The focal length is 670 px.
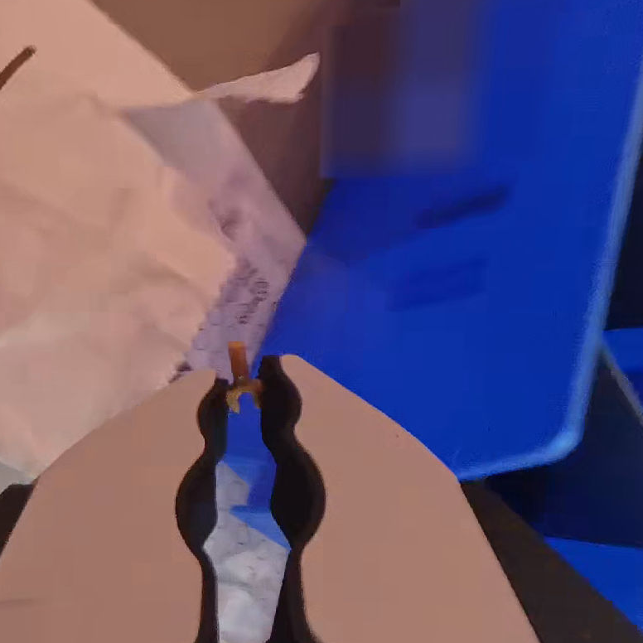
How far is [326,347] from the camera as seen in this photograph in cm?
17.1

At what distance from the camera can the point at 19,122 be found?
0.467 ft

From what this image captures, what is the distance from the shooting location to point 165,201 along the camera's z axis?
0.135 m

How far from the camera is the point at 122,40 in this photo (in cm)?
17.2

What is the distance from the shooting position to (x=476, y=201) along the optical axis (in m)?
0.162

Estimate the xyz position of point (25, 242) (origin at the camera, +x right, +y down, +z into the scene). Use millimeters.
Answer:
(-58, -15, 127)

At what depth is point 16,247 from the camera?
0.413 ft

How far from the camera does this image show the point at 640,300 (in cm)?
33.5

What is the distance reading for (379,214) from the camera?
0.195 metres

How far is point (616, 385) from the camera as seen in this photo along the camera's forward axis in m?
0.193
